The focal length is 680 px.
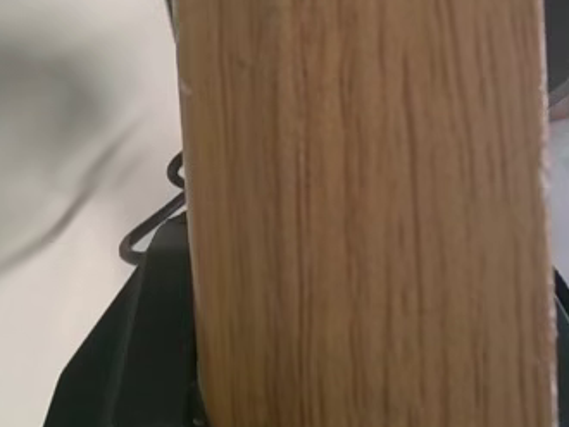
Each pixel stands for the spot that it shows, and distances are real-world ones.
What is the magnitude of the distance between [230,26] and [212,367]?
0.099 ft

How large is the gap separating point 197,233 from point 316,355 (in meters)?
0.015

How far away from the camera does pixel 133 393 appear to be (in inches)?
2.54

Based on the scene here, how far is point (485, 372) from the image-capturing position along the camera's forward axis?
59 millimetres

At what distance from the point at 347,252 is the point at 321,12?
2.0 centimetres

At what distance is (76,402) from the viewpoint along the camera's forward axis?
66mm

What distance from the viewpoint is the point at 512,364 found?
0.194ft

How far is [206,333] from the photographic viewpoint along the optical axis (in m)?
0.062

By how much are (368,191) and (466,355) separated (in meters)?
0.016

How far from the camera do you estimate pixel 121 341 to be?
72 mm

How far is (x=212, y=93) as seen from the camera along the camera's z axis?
2.35 inches

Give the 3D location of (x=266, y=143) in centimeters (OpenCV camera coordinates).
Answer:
(-0.2, -0.6, 5.8)

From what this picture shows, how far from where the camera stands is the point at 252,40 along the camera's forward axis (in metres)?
0.057

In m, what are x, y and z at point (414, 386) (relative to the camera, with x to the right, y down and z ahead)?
(0.011, 0.015, 0.059)

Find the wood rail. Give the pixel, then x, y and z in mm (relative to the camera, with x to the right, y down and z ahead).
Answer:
(357, 160), at (6, -5, 58)
